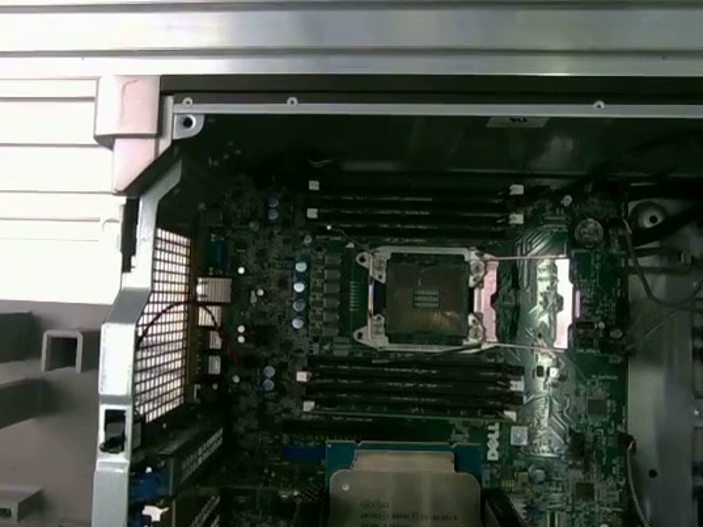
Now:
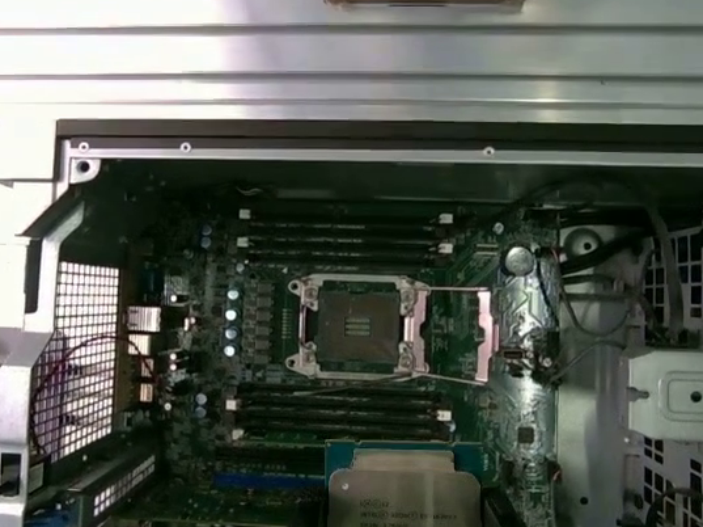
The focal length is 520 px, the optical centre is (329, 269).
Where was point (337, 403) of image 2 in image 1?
[405, 375]
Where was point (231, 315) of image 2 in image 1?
[298, 287]
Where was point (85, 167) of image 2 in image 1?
[188, 122]
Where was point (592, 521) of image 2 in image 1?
[665, 492]
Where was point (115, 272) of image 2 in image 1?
[188, 241]
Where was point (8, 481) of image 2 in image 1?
[113, 438]
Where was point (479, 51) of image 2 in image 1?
[542, 26]
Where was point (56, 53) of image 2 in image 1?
[116, 28]
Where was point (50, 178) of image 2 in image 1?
[154, 134]
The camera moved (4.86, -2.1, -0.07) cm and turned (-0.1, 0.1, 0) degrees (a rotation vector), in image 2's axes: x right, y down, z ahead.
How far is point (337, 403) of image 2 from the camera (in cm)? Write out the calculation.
Same point in image 1: (405, 375)
Lens distortion: small
Corrected for the turn = (405, 375) rotated by (0.1, -0.1, 0) degrees = (404, 374)
Shift in x = 404 - 337 = 67 px
Pixels from centre = 404 - 329 = 75 px
Depth = (focal length * move right - pixels from centre * move ahead) / shift = (520 * 4.86 - 75 * (-0.07)) / 67 = (2527.2 - (-5.25)) / 67 = 2532.45 / 67 = 37.8 cm
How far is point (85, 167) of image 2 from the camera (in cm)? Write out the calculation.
Same point in image 1: (188, 122)
Lens distortion: small
Corrected for the turn = (188, 122) rotated by (0.1, -0.1, 0) degrees = (187, 121)
Shift in x = 187 - 85 = 102 px
Pixels from centre = 187 - 329 = -142 px
Depth = (focal length * move right - pixels from centre * move ahead) / shift = (520 * 4.86 - (-142) * (-0.07)) / 102 = (2527.2 - 9.94) / 102 = 2517.26 / 102 = 24.7 cm
